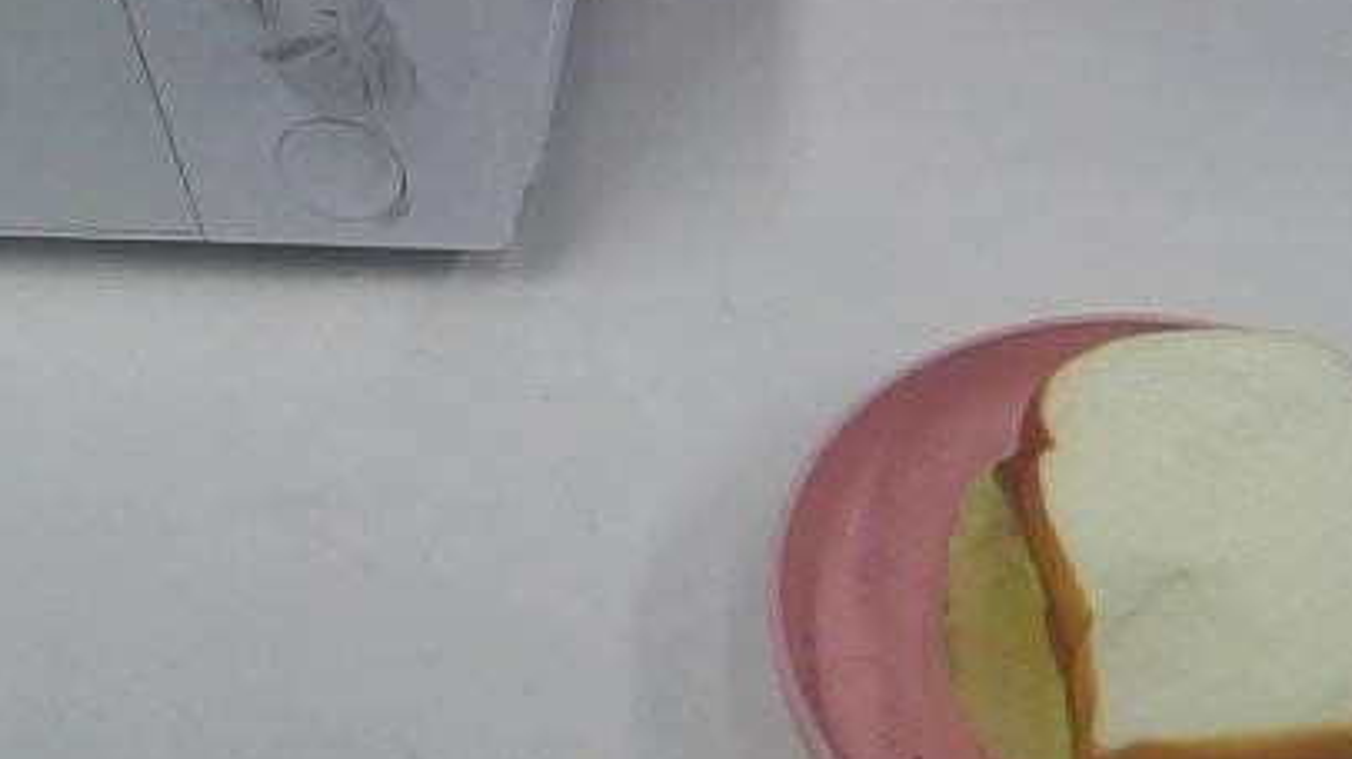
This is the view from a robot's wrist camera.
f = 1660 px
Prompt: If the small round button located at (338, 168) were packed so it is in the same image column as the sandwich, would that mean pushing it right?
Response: yes

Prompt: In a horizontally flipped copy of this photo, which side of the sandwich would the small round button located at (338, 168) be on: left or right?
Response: right

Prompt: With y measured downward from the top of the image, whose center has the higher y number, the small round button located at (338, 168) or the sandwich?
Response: the sandwich

